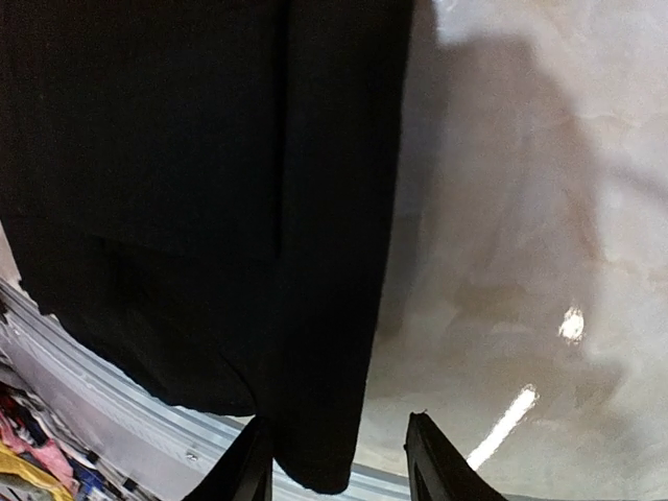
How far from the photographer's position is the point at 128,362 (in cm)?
15.8

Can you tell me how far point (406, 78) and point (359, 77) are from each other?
11 millimetres

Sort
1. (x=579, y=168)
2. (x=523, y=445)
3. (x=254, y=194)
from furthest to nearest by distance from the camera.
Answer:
(x=523, y=445) → (x=254, y=194) → (x=579, y=168)

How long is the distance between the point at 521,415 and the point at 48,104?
0.208m

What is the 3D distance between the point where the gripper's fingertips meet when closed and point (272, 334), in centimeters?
3.6

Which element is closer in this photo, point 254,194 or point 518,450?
point 254,194

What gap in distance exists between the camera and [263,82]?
0.074 metres

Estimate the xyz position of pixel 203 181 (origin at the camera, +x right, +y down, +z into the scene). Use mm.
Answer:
(-36, -18, 90)

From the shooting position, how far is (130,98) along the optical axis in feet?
0.276

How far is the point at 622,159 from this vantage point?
61mm

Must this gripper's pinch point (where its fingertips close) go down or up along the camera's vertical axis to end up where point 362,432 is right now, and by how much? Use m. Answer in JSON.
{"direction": "down", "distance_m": 0.027}

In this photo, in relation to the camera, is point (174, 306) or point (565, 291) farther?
point (174, 306)

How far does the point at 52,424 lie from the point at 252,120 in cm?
79.2

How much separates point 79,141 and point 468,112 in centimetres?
12.0

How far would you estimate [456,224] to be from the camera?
0.084m

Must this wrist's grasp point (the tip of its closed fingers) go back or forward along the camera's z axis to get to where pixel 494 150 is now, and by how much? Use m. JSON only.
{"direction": "back", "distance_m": 0.021}

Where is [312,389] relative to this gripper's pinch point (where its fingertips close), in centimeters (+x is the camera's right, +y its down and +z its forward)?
(-0.8, -0.9, 1.1)

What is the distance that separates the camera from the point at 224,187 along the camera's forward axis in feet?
0.291

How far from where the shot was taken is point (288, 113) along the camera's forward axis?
0.076 meters

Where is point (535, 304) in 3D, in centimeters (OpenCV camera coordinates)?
(5.5, 1.5, 8.7)

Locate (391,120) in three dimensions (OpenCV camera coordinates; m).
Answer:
(0.012, -0.028, 0.074)

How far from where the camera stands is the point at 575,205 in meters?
0.071

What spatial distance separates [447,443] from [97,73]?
141 mm

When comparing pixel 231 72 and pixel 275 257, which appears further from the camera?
pixel 275 257

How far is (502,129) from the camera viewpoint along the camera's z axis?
69mm

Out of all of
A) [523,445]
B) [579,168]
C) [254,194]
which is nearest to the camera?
[579,168]
